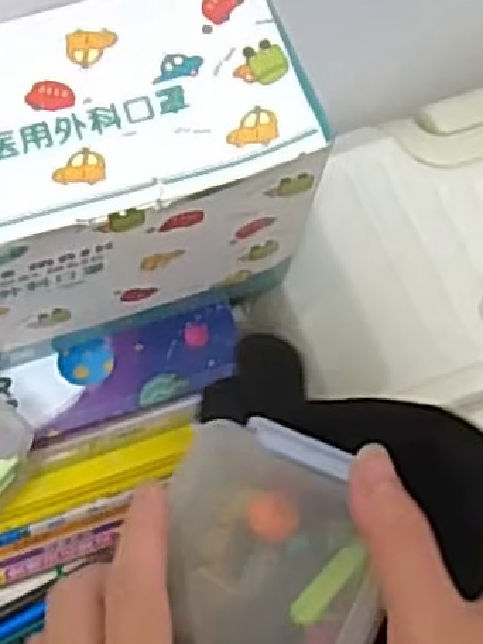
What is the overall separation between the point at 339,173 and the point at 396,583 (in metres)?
0.313

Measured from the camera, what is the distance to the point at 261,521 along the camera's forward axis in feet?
1.194

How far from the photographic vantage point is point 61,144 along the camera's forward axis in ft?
1.352

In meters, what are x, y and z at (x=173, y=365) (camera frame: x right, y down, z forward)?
(-0.038, 0.023, 0.544)

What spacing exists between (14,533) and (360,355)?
0.229 meters

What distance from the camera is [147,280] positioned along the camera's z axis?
479 mm

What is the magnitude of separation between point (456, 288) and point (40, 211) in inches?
10.01

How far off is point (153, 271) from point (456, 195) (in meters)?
0.204

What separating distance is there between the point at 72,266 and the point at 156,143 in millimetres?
66

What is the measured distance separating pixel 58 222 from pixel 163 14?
0.106 m

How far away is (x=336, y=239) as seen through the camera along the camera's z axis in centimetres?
56.1

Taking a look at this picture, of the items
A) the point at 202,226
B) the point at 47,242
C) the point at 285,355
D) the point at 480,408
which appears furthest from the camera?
the point at 480,408

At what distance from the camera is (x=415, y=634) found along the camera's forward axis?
0.992ft

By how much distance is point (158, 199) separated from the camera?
0.410m

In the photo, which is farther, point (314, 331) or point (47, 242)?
point (314, 331)

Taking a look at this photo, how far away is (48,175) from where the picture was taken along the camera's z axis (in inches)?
16.03

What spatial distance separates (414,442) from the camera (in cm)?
32.3

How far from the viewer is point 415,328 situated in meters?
0.545

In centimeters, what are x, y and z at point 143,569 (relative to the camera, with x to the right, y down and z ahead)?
(-3.1, 7.6, 31.1)

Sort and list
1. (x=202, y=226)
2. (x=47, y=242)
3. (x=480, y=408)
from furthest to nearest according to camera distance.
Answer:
1. (x=480, y=408)
2. (x=202, y=226)
3. (x=47, y=242)

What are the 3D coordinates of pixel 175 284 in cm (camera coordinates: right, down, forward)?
(-3.3, -1.9, 49.6)

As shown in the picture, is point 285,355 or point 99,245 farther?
point 99,245

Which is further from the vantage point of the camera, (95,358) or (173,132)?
(95,358)
